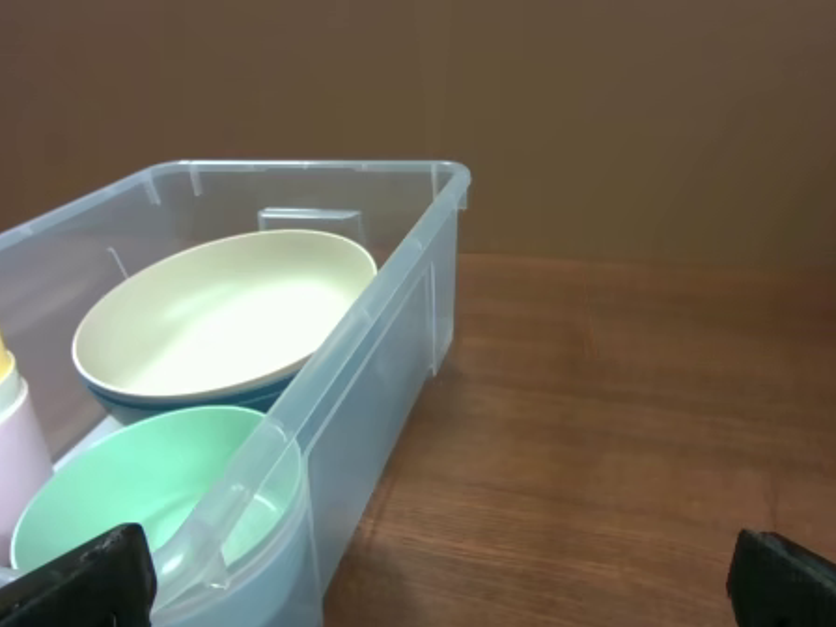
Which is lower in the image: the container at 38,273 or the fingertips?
the fingertips
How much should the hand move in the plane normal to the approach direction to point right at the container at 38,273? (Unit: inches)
left 10.7 in, then down 2.1 in
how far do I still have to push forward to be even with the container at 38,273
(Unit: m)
approx. 0.294 m
